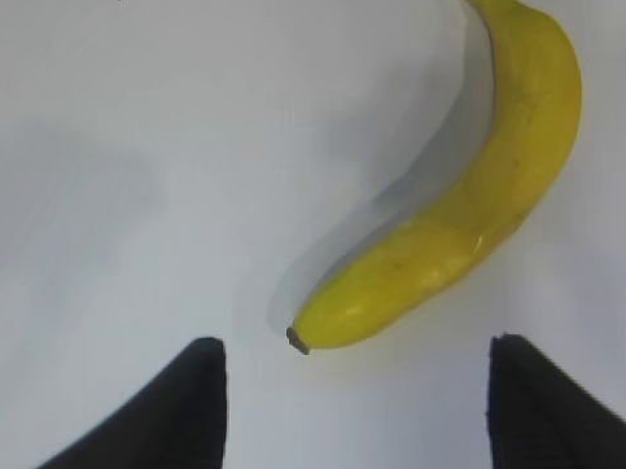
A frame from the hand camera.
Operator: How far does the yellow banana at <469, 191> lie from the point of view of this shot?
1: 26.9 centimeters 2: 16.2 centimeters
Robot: 1
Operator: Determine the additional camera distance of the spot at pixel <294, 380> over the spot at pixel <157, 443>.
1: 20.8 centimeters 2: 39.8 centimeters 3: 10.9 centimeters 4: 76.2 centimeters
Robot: 1
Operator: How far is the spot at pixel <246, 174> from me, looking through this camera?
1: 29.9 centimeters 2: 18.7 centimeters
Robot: 1
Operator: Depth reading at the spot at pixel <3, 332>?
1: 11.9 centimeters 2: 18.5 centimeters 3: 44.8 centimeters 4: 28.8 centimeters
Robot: 4
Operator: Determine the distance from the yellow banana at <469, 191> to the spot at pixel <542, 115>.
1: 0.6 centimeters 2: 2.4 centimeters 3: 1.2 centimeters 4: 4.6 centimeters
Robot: 4
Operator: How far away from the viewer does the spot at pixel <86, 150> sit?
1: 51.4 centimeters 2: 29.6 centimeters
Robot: 2
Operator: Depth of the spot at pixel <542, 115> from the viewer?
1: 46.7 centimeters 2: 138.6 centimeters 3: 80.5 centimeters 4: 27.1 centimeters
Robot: 4
